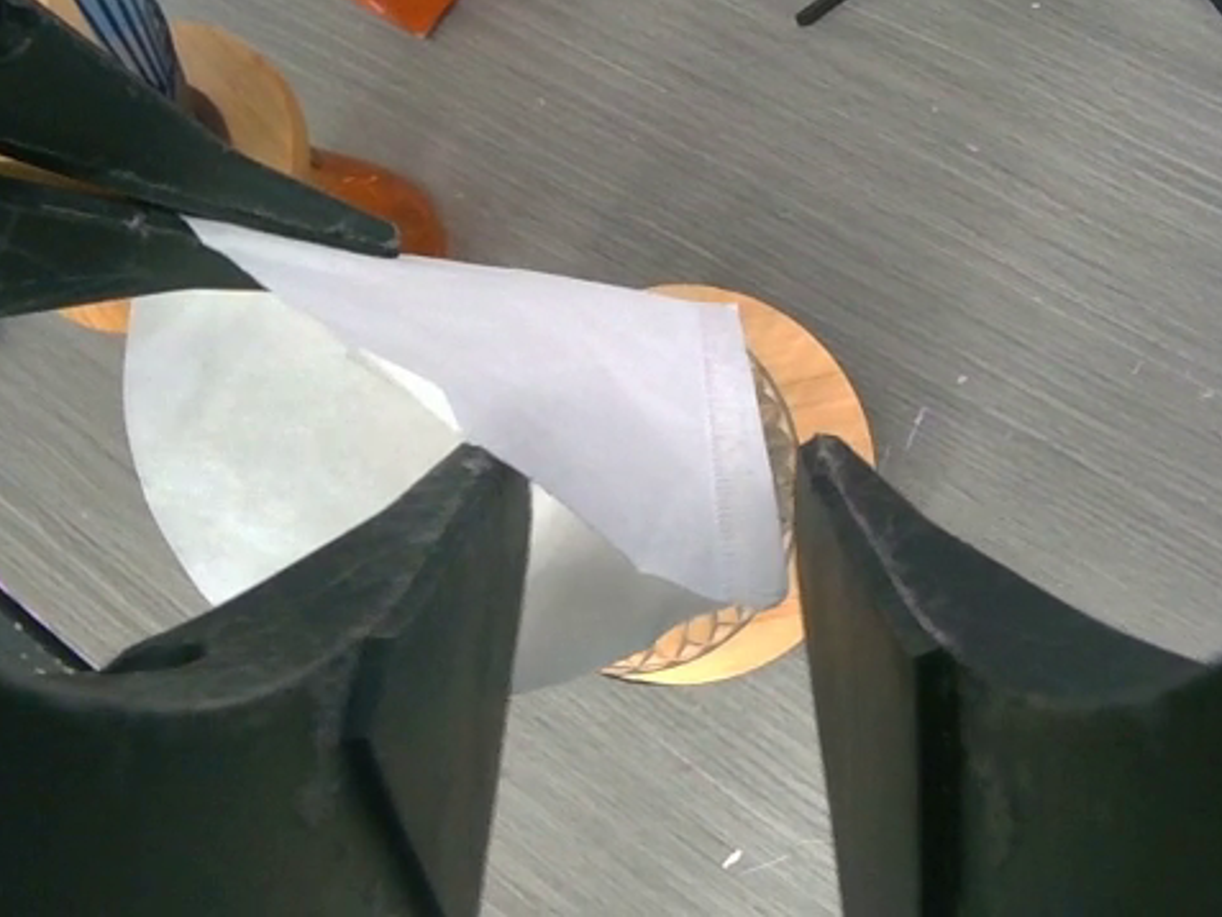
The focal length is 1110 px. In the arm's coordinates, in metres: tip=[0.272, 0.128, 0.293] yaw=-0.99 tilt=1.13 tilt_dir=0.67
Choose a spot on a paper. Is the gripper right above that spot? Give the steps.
Paper: pixel (306, 390)
Spot straight below the gripper: (658, 450)
Error right in the picture: about -0.064 m
Error up in the picture: about 0.014 m
Picture right, in the arm's axes = (cos(yaw), sin(yaw)) = (cos(-0.99), sin(-0.99)) = (0.549, -0.836)
Picture up, in the arm's axes = (-sin(yaw), cos(yaw)) = (0.836, 0.549)
Move = error right * picture right + error up * picture up = -0.064 * (0.549, -0.836) + 0.014 * (0.836, 0.549) = (-0.023, 0.061) m
Target = tip + move = (0.272, 0.128) + (-0.023, 0.061) = (0.249, 0.189) m
Length of the move = sqrt((-0.023)^2 + 0.061^2) = 0.065 m
Lined up (within 0.02 m)? 0.065 >= 0.02, so no
